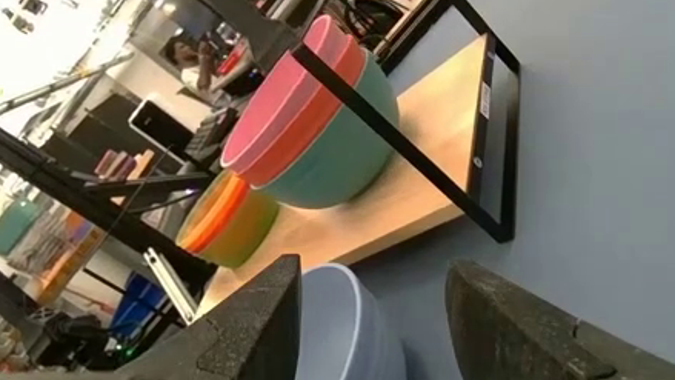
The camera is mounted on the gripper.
**Is pixel (589,119) at less than 15 cm from the camera? Write 1 for yes and 0 for no.**
0

**Of pixel (543,362) and pixel (477,6), which one is farther from the camera?**
Pixel (477,6).

**Is pixel (505,202) farther from the camera than pixel (269,350)? Write 1 for yes and 0 for no.**
1

**closer one? pixel (8,68) / pixel (518,43)**
Pixel (518,43).

**Estimate how far pixel (8,68) lies from pixel (589,119) in the physical scene.**
Approx. 402.2 cm.

